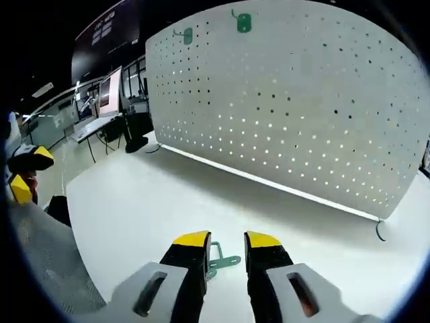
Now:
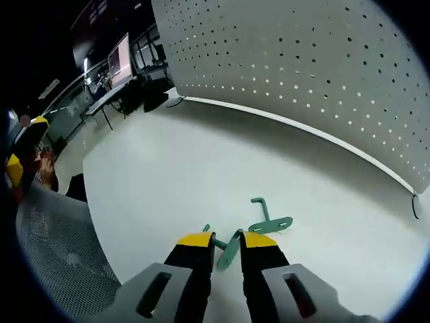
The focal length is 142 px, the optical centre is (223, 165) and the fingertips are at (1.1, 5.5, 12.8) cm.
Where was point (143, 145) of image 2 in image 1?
[124, 187]
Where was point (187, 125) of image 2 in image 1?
[162, 174]
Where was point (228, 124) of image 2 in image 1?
[197, 179]
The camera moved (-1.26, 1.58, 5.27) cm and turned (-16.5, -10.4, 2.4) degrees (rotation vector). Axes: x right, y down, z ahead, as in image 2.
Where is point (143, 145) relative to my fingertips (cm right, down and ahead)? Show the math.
In image 1: (124, 187)
Lens distortion: too large to triangulate
Estimated depth ~ 26.9 cm
Right of the camera ~ -17.2 cm
Down from the camera ~ -4.2 cm
Offset = (right, down, depth) - fingertips = (-17.2, -4.2, 26.9) - (1.1, 5.5, 12.8) = (-18.3, -9.7, 14.1) cm
Between the fingers? no
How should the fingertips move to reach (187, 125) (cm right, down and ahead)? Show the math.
In image 1: (162, 174)
Lens distortion: too large to triangulate
Estimated depth ~ 28.6 cm
Right of the camera ~ -7.6 cm
Down from the camera ~ -8.4 cm
Offset = (right, down, depth) - fingertips = (-7.6, -8.4, 28.6) - (1.1, 5.5, 12.8) = (-8.7, -13.9, 15.8) cm
Between the fingers? no
